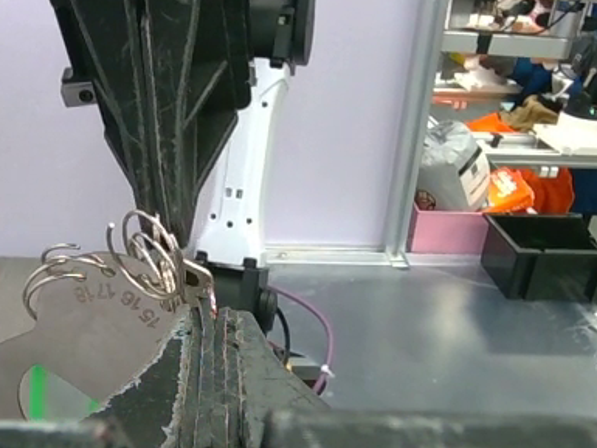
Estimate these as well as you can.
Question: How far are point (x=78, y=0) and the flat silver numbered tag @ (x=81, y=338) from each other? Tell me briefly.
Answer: That's roughly 10.2cm.

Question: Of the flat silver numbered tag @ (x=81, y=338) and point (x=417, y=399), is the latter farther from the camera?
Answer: Yes.

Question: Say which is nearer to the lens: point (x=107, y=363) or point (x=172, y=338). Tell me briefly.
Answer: It's point (x=172, y=338).

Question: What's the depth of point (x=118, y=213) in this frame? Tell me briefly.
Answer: That's 86.0cm.

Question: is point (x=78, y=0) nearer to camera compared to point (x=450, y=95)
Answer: Yes.

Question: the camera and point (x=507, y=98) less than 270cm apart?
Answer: Yes.

